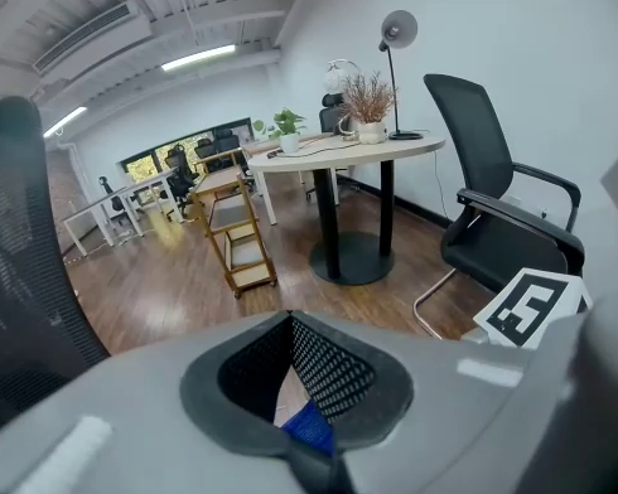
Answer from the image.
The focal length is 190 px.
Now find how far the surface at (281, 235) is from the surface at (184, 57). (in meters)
About 3.14 meters
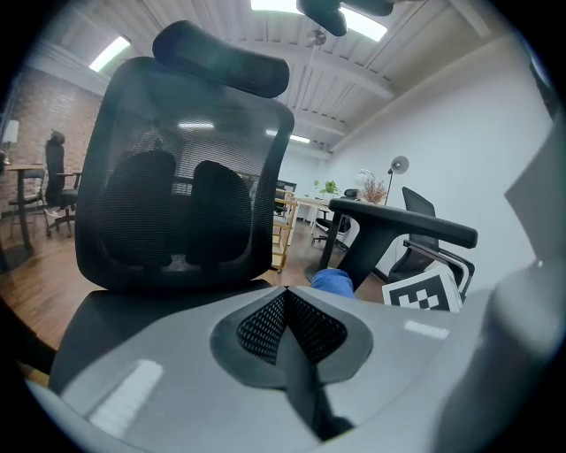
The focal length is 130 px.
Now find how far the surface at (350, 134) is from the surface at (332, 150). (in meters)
About 1.22 meters
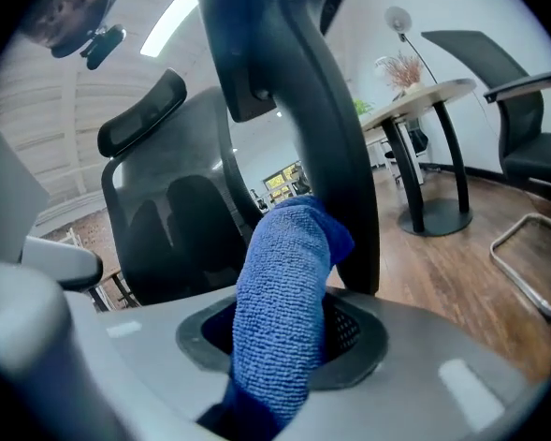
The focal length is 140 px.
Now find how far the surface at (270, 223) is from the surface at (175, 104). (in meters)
About 0.48 meters
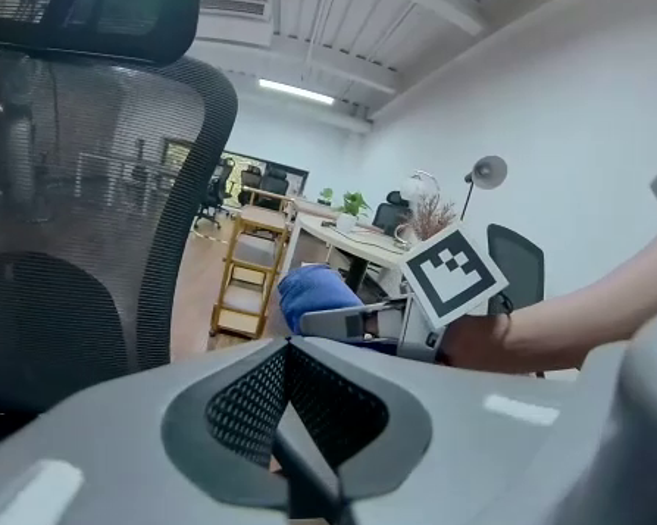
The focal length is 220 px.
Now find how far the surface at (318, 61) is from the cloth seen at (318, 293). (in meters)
About 3.51 meters
